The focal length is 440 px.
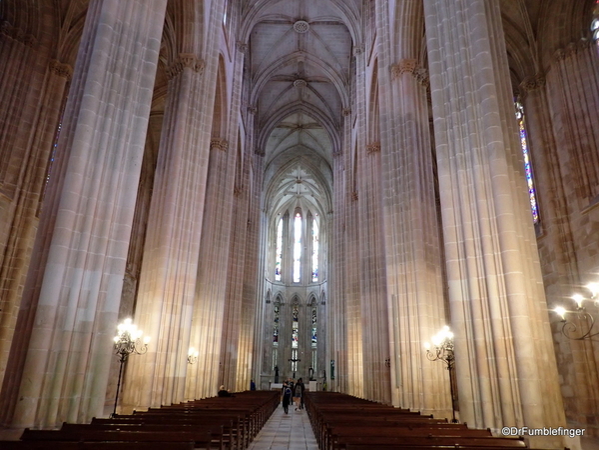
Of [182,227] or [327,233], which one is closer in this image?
[182,227]

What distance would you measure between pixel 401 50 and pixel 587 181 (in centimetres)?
752

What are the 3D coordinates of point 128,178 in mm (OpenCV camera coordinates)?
(-3384, -917, 8695)

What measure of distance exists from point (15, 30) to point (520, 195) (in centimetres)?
1697

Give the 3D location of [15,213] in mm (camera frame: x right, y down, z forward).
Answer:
(-9088, -367, 14078)

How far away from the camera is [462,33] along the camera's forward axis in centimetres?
972

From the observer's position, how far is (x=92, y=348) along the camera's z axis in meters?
7.61

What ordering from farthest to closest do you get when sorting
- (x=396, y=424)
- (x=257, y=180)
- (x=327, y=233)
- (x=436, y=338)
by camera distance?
1. (x=327, y=233)
2. (x=257, y=180)
3. (x=436, y=338)
4. (x=396, y=424)

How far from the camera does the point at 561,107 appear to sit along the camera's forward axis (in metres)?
15.5

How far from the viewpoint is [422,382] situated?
12.2 metres

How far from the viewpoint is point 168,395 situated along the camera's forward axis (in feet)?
40.0

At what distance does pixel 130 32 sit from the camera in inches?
366

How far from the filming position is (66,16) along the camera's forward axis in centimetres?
1623

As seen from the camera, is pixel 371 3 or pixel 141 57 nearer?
pixel 141 57

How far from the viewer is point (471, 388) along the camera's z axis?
7.99 metres

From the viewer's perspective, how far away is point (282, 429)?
47.9 feet

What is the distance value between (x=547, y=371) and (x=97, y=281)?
792 cm

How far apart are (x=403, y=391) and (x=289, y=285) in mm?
37494

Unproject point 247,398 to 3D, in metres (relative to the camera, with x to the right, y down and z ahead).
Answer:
(-1.91, 6.30, 15.99)

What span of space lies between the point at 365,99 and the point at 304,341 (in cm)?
3137

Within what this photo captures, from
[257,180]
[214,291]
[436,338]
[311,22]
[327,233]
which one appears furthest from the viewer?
[327,233]

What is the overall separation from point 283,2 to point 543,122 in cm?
1797

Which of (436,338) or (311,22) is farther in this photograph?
(311,22)
